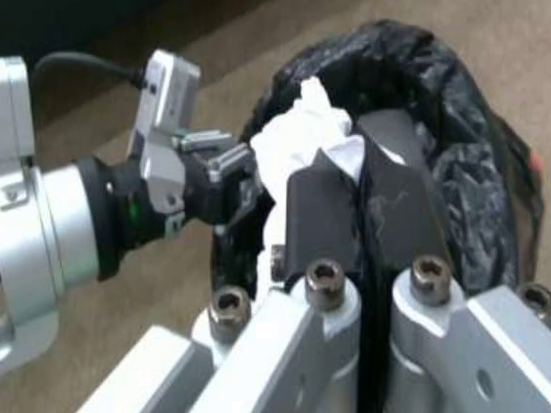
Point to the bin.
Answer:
(468,129)

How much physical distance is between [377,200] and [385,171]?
12 millimetres

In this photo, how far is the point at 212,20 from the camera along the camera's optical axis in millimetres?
1045

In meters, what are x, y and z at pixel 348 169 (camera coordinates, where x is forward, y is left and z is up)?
(0.128, -0.020, 0.008)

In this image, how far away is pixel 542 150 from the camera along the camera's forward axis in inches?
26.22

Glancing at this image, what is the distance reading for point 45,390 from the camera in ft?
2.567

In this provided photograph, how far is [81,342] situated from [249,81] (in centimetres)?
45.0

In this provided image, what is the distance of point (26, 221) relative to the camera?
0.311 m

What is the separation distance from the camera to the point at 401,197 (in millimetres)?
117

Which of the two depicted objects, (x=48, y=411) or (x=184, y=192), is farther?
(x=48, y=411)

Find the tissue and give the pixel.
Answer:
(303,132)

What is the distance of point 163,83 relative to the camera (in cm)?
34.2

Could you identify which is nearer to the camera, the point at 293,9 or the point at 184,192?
the point at 184,192

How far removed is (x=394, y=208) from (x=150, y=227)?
0.879ft

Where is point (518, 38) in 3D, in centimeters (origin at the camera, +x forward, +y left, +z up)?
(76.4, -40.9, 21.2)

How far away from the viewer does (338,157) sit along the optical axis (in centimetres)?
13.2

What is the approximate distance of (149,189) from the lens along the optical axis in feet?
1.122

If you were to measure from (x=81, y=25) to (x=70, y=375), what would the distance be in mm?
419

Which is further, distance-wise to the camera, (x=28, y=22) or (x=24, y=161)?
(x=28, y=22)
